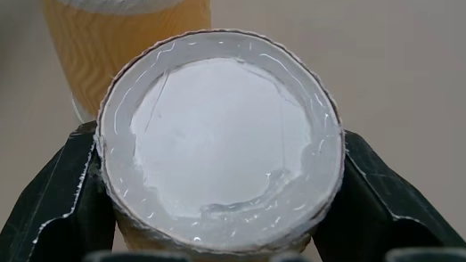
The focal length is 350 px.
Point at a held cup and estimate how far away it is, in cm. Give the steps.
Pixel: (220, 141)
Edges: (97, 147), (344, 158)
Size in pixels = sqrt((344 - 97)^2 + (158 - 147)^2) = 247 px
Actual size ≈ 4.7 cm
Depth = focal length * actual size / size in pixels = 350 * 4.7 / 247 = 6.7 cm
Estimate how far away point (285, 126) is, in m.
0.07
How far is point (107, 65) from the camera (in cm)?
11.1
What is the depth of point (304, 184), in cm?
6.5
